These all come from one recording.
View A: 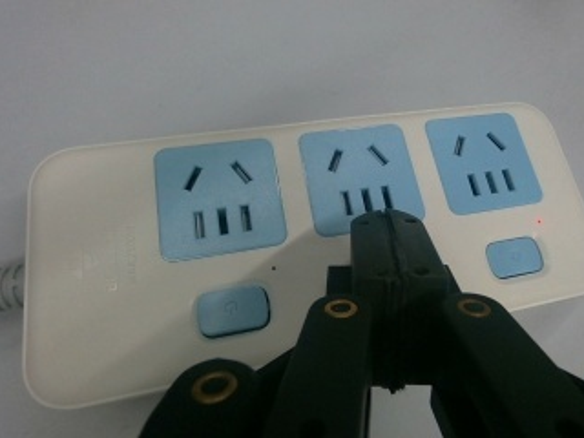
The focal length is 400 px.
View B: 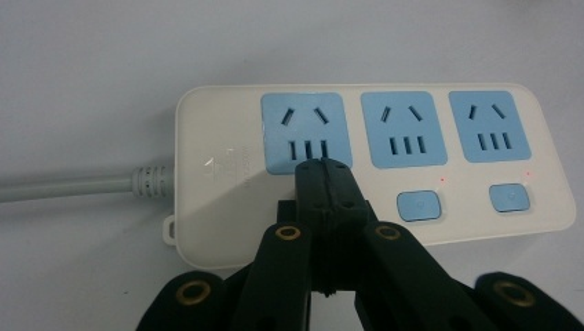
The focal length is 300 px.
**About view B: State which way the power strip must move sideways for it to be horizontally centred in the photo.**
Left.

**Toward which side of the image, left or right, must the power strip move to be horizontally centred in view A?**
Right.

